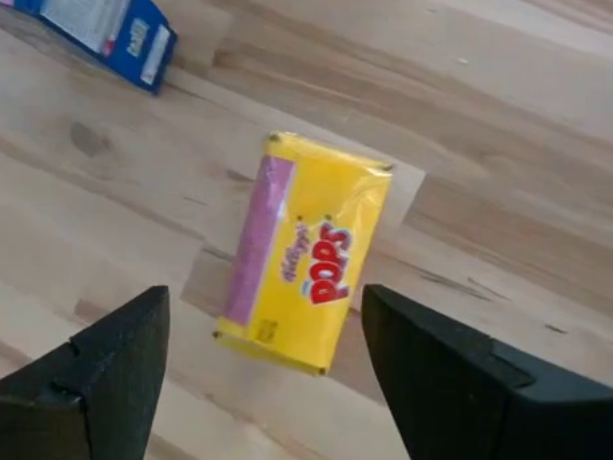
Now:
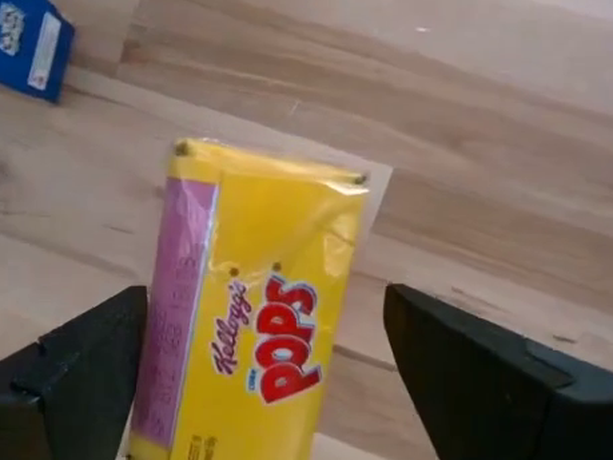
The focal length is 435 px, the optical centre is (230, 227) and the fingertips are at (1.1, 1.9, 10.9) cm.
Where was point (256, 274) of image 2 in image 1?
[313, 221]
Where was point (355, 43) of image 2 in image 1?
[404, 67]
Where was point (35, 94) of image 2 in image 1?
[144, 87]
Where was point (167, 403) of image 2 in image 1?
[248, 298]
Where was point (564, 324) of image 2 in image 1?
[559, 317]
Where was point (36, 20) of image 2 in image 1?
[154, 30]
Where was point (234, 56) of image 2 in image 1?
[303, 70]
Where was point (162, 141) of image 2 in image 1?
[237, 132]
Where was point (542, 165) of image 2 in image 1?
[555, 182]
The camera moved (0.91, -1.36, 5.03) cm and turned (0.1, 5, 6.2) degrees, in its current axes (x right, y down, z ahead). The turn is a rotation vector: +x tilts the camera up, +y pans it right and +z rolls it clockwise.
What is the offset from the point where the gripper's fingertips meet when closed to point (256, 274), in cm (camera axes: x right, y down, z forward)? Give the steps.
Match in image 1: (313, 221)
Lens distortion: small
Without the rotation = (313, 221) rotated by (-0.1, -5, -6.2) degrees = (273, 215)
Disparity in y = 215 - 274 = -59 px
Pixels from centre = 215 - 227 = -12 px
Depth = (focal length * move down - pixels from centre * move ahead) / disparity = (435 * (-1.36) - (-12) * 5.03) / (-59) = (-591.6 - (-60.36)) / (-59) = -531.24 / (-59) = 9.0 cm
Right of the camera = (x - centre x) * depth / focal length = (256 - 230) * 9.0 / 435 = 0.5 cm
Down from the camera = (y - centre y) * depth / focal length = (274 - 227) * 9.0 / 435 = 1.0 cm
Offset = (right, down, depth) - fingertips = (0.5, 1.0, 9.0) - (1.1, 1.9, 10.9) = (-0.6, -0.9, -1.9) cm
Between the fingers? maybe
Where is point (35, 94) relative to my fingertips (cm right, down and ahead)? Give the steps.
Match in image 1: (144, 87)
Lens distortion: small
Without the rotation = (144, 87) rotated by (-0.1, -5, -6.2) degrees = (89, 97)
Disparity in x = 89 - 35 = 54 px
Pixels from centre = 89 - 230 = -141 px
Depth = (focal length * move right - pixels from centre * move ahead) / disparity = (435 * 0.91 - (-141) * 5.03) / 54 = (395.85 - (-709.23)) / 54 = 1105.08 / 54 = 20.5 cm
Right of the camera = (x - centre x) * depth / focal length = (35 - 230) * 20.5 / 435 = -9.2 cm
Down from the camera = (y - centre y) * depth / focal length = (94 - 227) * 20.5 / 435 = -6.3 cm
Offset = (right, down, depth) - fingertips = (-9.2, -6.3, 20.5) - (1.1, 1.9, 10.9) = (-10.3, -8.2, 9.6) cm
Between the fingers? no
